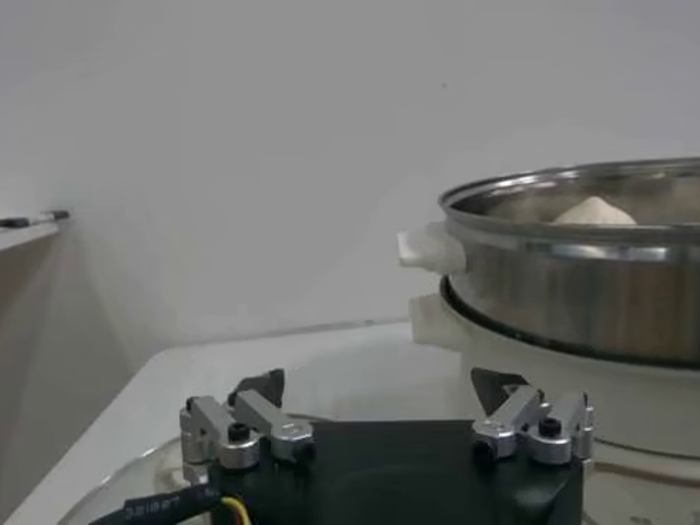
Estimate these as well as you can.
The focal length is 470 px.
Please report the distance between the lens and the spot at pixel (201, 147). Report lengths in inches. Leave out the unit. 25
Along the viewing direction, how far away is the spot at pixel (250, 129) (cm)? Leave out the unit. 64
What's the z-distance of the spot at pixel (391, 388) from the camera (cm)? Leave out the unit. 53
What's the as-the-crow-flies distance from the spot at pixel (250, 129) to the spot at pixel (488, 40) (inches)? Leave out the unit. 13
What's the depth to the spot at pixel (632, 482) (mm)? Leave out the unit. 257
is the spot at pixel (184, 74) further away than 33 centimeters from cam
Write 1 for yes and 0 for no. 1
